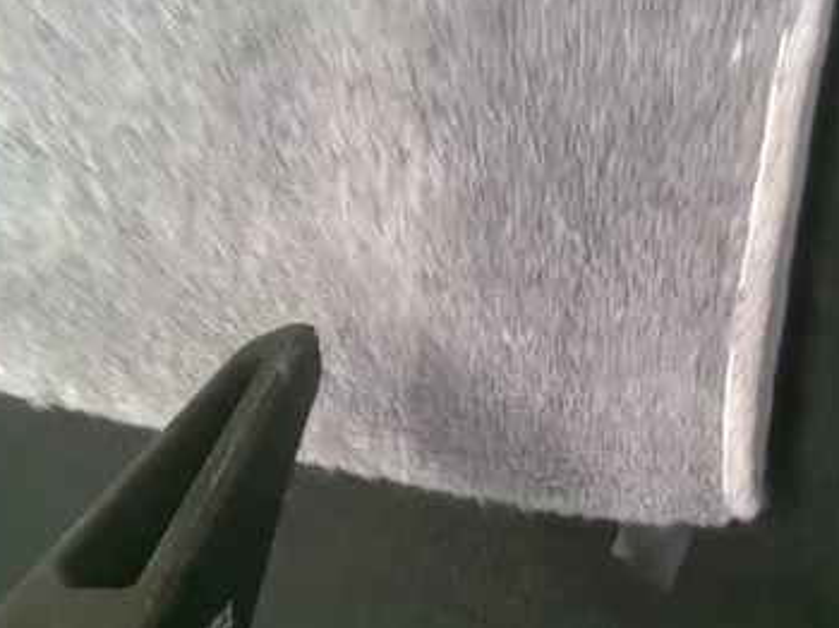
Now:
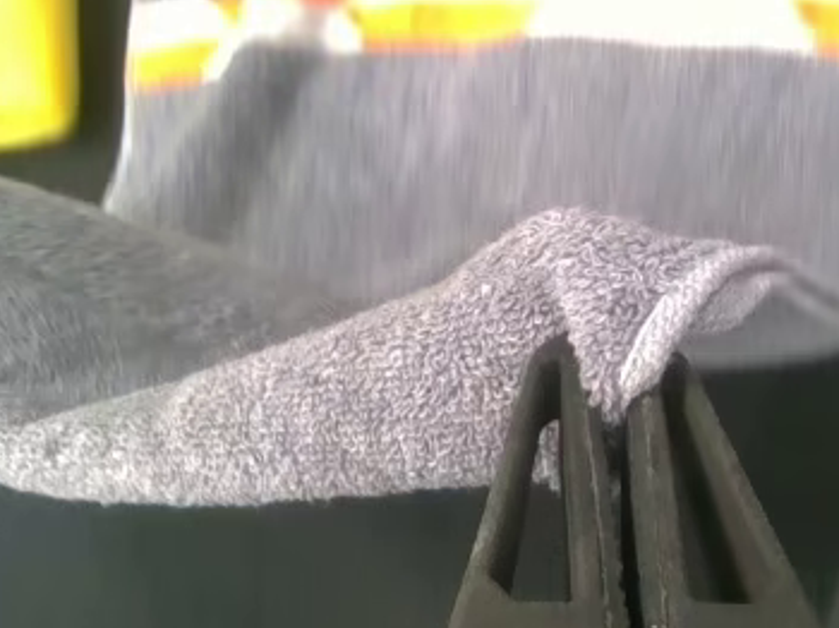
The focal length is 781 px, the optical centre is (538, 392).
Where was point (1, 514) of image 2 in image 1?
out of view
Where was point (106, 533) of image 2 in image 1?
out of view
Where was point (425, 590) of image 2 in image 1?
[77, 484]
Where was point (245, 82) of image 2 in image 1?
out of view
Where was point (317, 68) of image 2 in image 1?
out of view
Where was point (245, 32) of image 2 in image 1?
out of view
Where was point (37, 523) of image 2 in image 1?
out of view
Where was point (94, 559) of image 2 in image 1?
out of view
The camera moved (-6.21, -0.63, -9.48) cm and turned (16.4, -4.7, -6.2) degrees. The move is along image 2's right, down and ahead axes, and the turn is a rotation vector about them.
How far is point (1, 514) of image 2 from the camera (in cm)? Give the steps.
Same point in image 1: out of view, so can't triangulate
Depth: about 36.3 cm
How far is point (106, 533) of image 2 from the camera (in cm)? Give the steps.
Same point in image 1: out of view, so can't triangulate
Depth: about 34.0 cm
